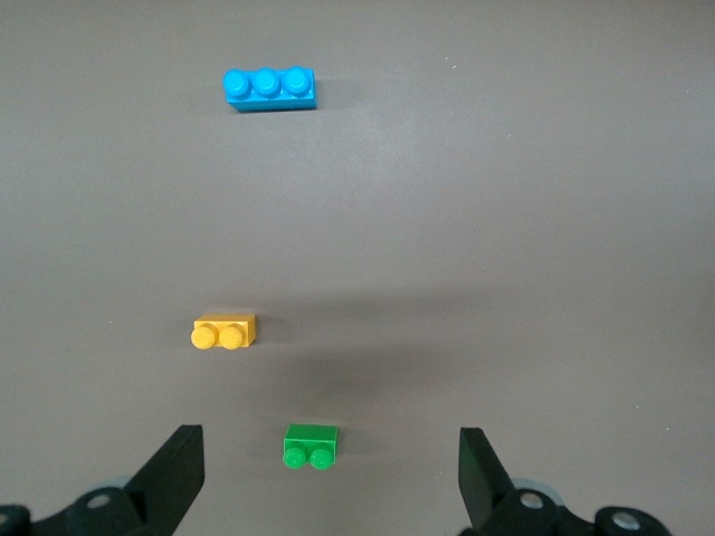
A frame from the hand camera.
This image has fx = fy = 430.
Suppose a haze effect is added that grows stronger toward the bottom of the picture; which of the green brick at x=310, y=444 or the blue brick at x=272, y=87 looks hazier? Answer: The green brick
To make more packing room between the gripper and the blue brick at x=272, y=87, which direction should the blue brick at x=272, y=87 be pushed, as seen from the camera, left or right? Answer: Left
